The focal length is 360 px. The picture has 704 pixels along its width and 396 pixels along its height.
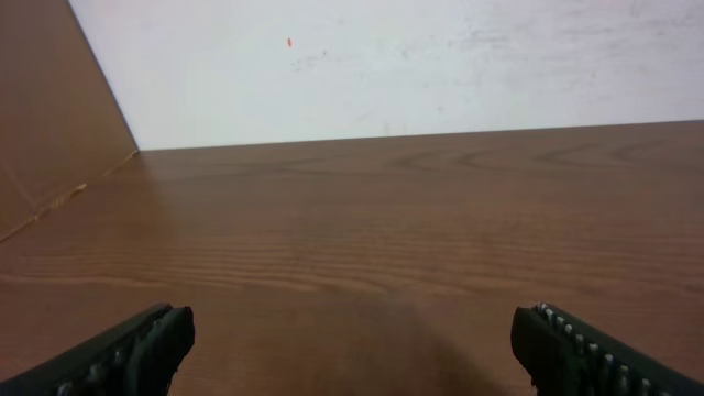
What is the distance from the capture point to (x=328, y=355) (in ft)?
0.891

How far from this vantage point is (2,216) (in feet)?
1.569

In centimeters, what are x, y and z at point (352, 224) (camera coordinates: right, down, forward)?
(-0.3, 3.0, 41.0)

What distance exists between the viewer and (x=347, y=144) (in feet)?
1.986

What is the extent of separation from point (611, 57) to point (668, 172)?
0.187m

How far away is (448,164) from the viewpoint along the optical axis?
1.652ft

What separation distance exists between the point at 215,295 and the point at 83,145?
1.462 ft

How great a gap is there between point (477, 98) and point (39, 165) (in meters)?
0.669

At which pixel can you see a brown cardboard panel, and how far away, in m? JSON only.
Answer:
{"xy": [55, 110], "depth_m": 0.547}

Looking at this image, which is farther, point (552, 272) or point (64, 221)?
point (64, 221)

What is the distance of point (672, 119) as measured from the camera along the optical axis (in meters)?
0.536

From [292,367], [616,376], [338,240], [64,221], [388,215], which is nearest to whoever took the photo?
[616,376]

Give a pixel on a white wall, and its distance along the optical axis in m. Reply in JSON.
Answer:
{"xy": [418, 66], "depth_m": 0.546}

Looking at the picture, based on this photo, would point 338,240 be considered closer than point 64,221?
Yes

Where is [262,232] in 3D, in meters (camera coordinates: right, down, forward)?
(-0.109, 0.040, 0.419)

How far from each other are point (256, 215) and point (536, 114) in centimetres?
44.9

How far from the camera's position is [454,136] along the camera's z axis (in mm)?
579

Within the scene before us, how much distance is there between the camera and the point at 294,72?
1.899 ft

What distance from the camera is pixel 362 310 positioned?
30.3 centimetres
